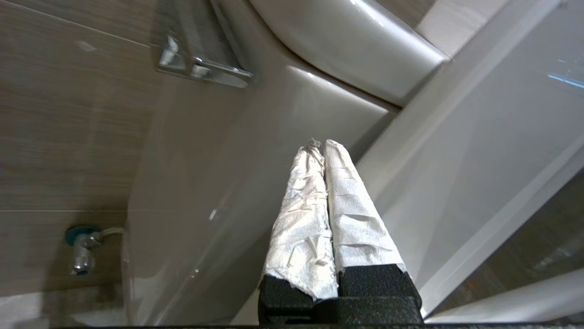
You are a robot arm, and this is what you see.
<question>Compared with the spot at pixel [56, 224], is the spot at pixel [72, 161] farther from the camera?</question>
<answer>Nope</answer>
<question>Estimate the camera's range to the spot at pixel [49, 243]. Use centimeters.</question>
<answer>49.6 centimetres</answer>
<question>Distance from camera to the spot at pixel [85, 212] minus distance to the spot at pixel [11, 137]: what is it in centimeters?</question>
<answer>12.5 centimetres</answer>
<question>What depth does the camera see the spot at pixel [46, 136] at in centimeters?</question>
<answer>36.4 centimetres</answer>
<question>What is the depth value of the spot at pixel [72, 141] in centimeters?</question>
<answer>38.2 centimetres</answer>
